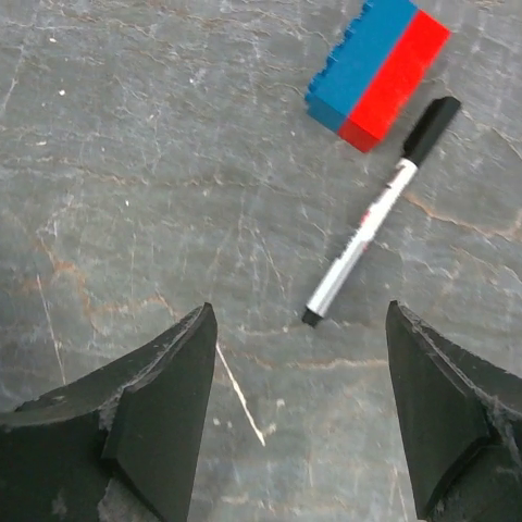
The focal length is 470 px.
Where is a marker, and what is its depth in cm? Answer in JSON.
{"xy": [435, 120], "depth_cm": 24.6}
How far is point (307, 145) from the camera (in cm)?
24.8
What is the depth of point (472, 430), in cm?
7.1
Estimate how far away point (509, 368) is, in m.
0.266
